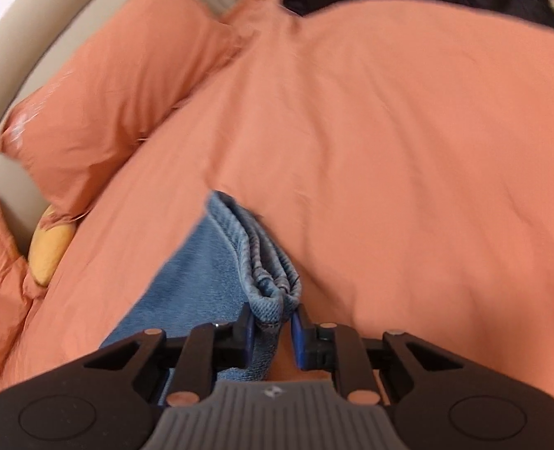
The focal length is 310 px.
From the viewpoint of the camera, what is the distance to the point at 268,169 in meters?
0.253

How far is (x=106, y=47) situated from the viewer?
47.3cm

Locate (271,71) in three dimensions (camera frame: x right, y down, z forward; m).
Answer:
(-0.008, -0.190, 0.345)

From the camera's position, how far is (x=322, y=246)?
188 mm

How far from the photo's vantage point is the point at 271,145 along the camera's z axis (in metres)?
0.266

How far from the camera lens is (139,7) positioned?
481 millimetres

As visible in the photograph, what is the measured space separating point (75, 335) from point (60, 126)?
43.6 centimetres

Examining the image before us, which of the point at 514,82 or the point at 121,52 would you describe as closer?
the point at 514,82

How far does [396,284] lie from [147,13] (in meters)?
0.673

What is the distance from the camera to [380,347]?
0.083m

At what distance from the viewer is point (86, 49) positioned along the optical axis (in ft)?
1.541

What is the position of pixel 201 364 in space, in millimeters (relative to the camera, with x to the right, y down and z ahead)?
(-19, 34, 69)

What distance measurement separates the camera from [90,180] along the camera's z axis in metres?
0.602

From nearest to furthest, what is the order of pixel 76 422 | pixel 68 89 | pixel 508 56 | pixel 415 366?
pixel 76 422, pixel 415 366, pixel 508 56, pixel 68 89

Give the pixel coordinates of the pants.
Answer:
(270, 284)

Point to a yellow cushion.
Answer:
(49, 248)

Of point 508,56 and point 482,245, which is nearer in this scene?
point 482,245

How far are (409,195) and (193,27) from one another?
60.0 centimetres

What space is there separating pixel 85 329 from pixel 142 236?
14.5 centimetres
